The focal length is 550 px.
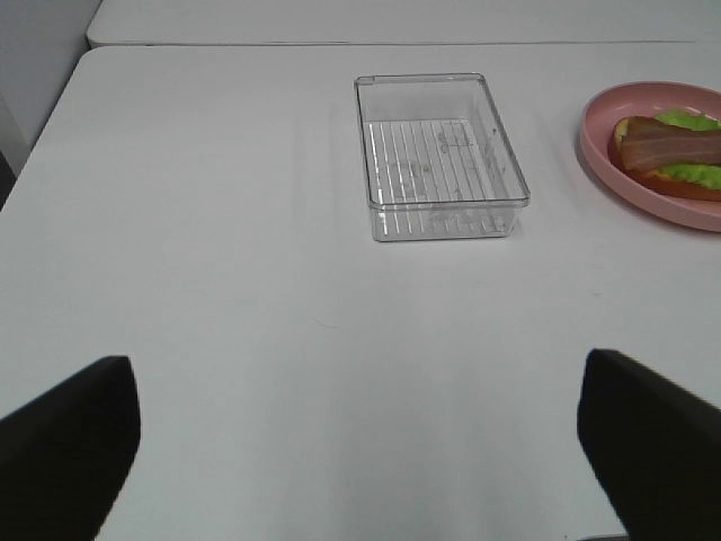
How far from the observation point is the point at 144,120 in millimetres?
586

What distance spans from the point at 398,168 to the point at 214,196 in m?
0.178

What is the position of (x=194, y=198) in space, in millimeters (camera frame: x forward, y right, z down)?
(510, -150, -43)

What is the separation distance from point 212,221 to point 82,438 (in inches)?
16.03

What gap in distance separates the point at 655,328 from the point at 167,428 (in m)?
0.361

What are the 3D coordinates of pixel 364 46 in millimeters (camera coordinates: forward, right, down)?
(696, 7, -248)

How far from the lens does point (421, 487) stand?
0.345 meters

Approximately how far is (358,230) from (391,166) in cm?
9.3

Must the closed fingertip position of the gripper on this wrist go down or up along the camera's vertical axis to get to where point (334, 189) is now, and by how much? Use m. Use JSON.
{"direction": "up", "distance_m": 0.085}

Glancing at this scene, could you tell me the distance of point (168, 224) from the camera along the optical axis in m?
0.488

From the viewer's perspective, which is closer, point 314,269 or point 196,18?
point 314,269

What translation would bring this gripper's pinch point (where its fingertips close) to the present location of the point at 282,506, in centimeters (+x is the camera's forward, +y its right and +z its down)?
(21.5, -4.6, 12.4)

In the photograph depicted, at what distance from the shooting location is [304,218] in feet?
1.634

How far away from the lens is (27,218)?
48.9cm

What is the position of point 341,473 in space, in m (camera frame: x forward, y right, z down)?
(0.349, -0.010, 0.142)

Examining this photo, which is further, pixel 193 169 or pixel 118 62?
pixel 118 62

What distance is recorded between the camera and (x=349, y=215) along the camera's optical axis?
0.502m

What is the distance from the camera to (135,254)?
465mm

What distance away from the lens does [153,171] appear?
533mm

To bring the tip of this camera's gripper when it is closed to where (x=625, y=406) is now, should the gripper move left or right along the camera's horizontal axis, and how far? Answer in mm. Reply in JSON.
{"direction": "right", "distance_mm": 50}

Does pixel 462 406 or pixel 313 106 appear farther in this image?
pixel 313 106

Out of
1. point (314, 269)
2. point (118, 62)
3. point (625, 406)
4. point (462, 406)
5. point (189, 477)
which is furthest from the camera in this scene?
point (118, 62)

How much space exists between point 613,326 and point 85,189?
46.8 cm

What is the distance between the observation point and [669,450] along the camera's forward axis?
9.2cm

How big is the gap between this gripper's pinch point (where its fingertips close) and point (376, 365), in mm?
286

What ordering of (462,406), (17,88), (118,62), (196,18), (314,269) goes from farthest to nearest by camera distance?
(196,18) → (118,62) → (17,88) → (314,269) → (462,406)

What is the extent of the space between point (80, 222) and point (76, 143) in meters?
0.115
